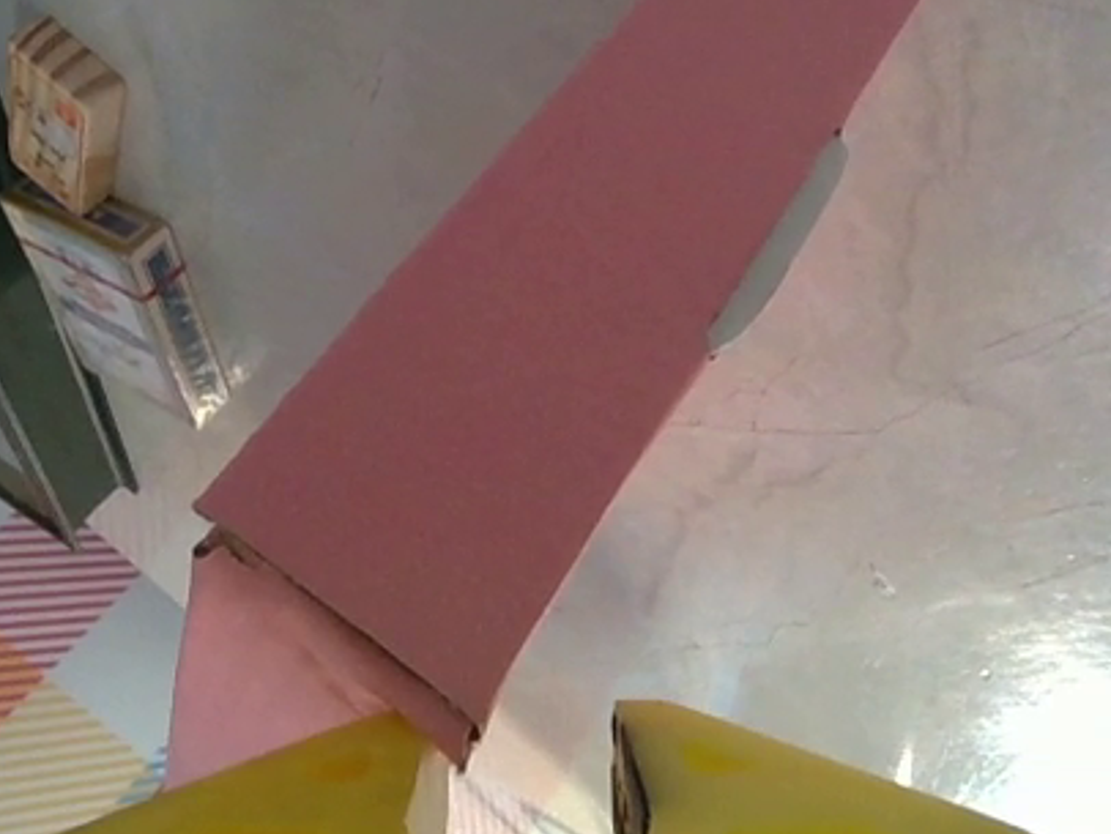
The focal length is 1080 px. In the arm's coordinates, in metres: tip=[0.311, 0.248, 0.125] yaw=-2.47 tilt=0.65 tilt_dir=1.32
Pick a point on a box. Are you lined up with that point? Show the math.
Box: pixel (67, 113)
Where the gripper would land if lowered straight down: (943, 61)
Offset right in the picture ≈ -0.214 m
Offset up in the picture ≈ -0.079 m
Picture right, in the arm's axes = (cos(yaw), sin(yaw)) = (cos(-2.47), sin(-2.47)) = (-0.783, -0.622)
Picture up, in the arm's axes = (-sin(yaw), cos(yaw)) = (0.622, -0.783)
Move = offset right × picture right + offset up × picture up = -0.214 × (-0.783, -0.622) + (-0.079) × (0.622, -0.783) = (0.118, 0.195) m
Goal = tip + move = (0.311, 0.248) + (0.118, 0.195) = (0.429, 0.443) m
Length of the move = √(0.118² + 0.195²) = 0.228 m
Lined up (within 0.02 m)? 0.228 ≥ 0.02, so no
